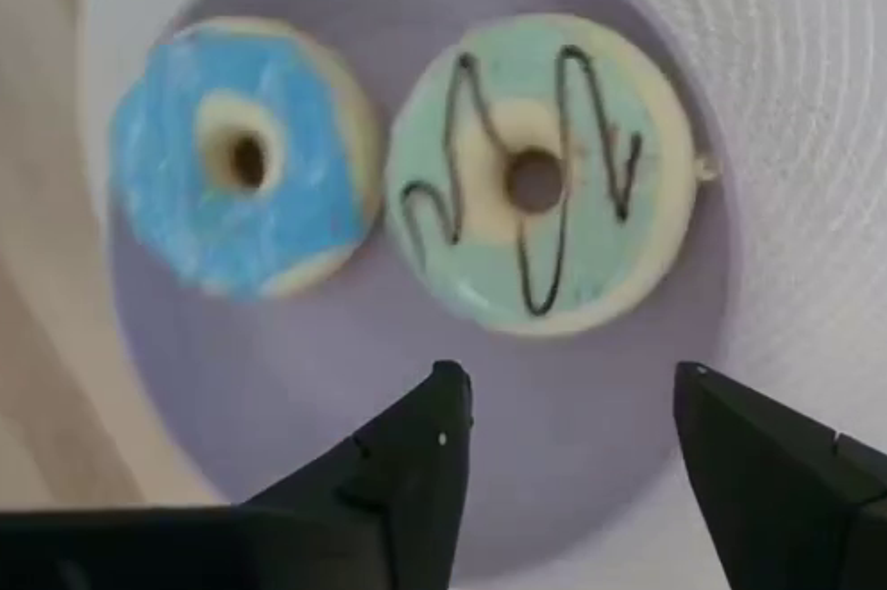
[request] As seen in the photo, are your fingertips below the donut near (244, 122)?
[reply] yes
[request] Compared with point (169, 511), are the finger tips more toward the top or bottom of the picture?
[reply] top
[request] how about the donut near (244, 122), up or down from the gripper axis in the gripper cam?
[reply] up
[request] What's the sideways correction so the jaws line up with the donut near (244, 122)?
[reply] left: 0.088 m
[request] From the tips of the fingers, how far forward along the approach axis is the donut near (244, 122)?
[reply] 0.072 m
